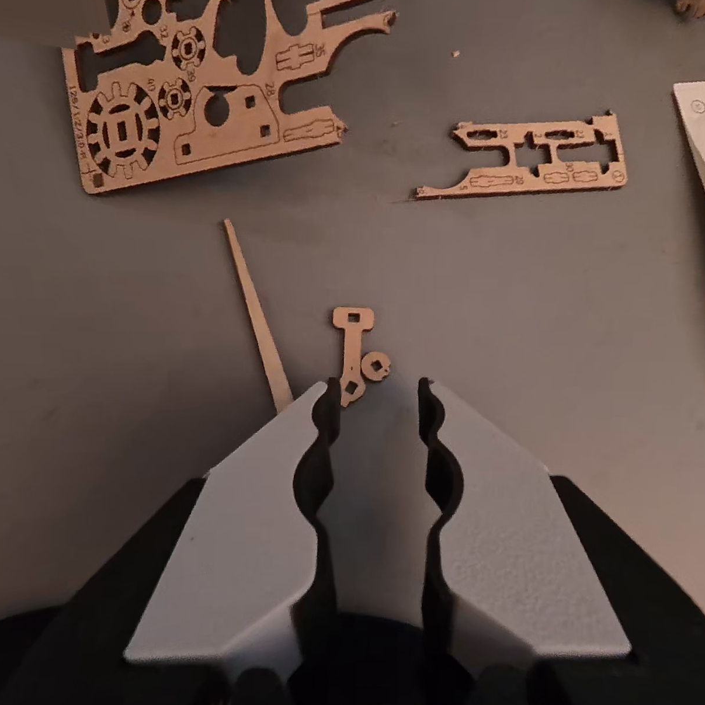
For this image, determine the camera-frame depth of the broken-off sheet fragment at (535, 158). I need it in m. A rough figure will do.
approx. 0.19 meters
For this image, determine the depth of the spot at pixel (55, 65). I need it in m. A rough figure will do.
approx. 0.20 meters
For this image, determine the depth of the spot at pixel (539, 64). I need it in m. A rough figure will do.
approx. 0.21 meters
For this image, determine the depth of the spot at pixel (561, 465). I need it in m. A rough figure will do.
approx. 0.16 meters
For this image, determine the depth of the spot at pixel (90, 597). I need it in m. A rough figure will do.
approx. 0.07 meters
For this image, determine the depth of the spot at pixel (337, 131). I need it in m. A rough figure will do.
approx. 0.15 meters
